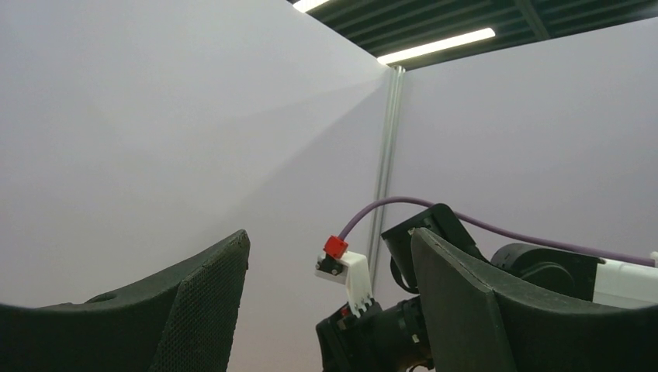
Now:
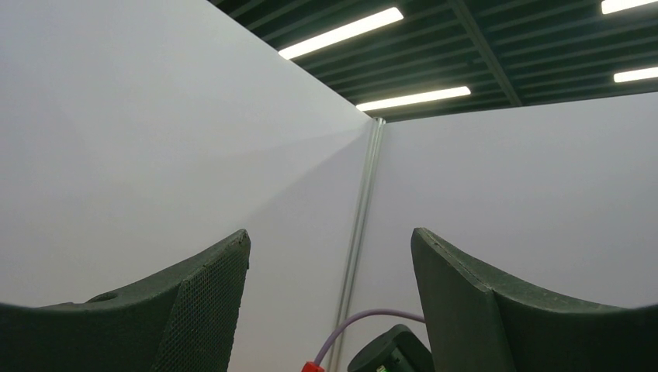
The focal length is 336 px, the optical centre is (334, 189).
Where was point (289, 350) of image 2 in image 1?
[320, 306]
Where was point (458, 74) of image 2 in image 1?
[483, 14]
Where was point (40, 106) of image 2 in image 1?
[47, 75]
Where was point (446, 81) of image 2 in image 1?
[469, 24]
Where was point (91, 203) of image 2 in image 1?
[111, 172]
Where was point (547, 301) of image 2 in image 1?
on the gripper
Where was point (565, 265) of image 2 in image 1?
[607, 210]
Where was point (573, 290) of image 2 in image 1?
[615, 235]
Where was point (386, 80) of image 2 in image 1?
[403, 28]
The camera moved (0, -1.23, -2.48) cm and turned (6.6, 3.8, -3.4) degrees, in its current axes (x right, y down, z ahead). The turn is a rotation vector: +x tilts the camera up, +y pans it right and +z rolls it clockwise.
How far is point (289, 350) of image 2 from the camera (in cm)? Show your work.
Same point in image 1: (320, 306)
Lens distortion: small
With the camera's turn undone = (320, 306) rotated by (-6.6, -3.8, 3.4) degrees = (288, 350)
Parallax in x = 288 - 289 = -1 px, too small to triangulate
Estimated depth ≈ 85.3 cm
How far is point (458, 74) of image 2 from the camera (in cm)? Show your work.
Same point in image 1: (483, 14)
Lens distortion: small
With the camera's turn undone = (483, 14) rotated by (-6.6, -3.8, 3.4) degrees = (459, 72)
Parallax in y = 72 - 74 = -2 px, too small to triangulate
Estimated depth ≈ 269.7 cm
